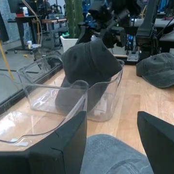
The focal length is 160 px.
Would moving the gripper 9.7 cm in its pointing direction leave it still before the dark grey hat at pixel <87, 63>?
yes
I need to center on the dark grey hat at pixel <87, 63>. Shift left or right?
left
